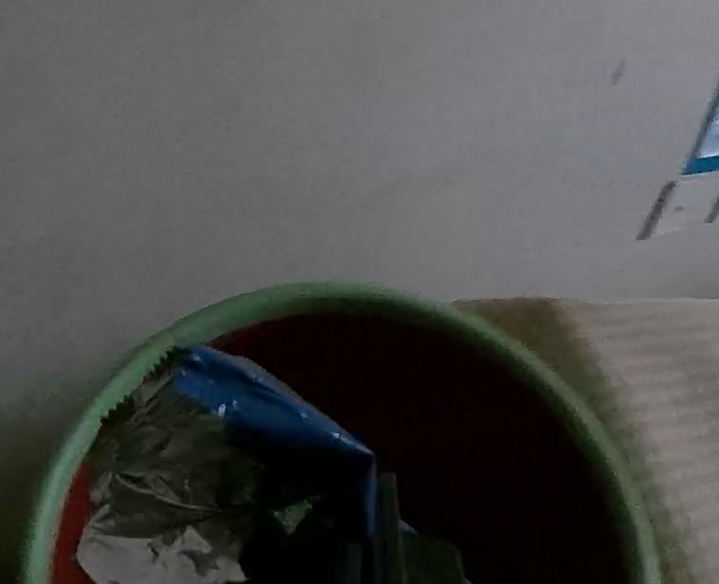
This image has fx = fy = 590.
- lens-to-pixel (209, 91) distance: 298 mm.
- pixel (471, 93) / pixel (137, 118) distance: 220 mm.
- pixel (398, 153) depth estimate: 393 mm.
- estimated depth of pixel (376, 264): 459 mm.
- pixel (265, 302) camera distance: 261 mm.
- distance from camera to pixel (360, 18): 309 mm.
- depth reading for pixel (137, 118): 287 mm.
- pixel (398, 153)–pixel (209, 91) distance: 143 mm.
